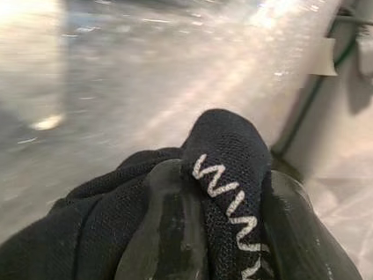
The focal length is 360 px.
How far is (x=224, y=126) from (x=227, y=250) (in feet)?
0.096

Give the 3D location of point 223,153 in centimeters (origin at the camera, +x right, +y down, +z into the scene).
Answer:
(0.8, 0.3, 7.7)

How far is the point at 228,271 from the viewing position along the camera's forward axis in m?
0.066

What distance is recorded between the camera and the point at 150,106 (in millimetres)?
185

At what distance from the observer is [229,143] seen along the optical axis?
7.9 centimetres

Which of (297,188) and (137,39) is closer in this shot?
(297,188)

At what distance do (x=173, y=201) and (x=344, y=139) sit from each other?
1.294 feet

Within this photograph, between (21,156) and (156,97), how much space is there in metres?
0.070

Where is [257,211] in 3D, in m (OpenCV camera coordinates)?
(0.014, 0.014, 0.072)

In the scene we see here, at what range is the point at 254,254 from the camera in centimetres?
6.7

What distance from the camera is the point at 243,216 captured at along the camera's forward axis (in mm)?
70

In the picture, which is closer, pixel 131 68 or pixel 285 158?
pixel 131 68

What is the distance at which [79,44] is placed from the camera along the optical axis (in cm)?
13.5

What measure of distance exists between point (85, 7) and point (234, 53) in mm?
100

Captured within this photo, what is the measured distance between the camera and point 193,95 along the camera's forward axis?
0.203m

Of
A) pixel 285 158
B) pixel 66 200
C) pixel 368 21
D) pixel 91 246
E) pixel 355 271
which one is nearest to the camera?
pixel 355 271

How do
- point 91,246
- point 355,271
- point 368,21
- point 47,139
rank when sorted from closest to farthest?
point 355,271, point 91,246, point 47,139, point 368,21

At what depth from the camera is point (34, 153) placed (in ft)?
0.483

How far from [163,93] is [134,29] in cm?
4.3

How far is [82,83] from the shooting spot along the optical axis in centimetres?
14.4

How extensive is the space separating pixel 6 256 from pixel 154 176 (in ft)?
0.158

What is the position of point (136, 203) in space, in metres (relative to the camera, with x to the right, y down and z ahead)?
(-0.013, 0.016, 0.093)
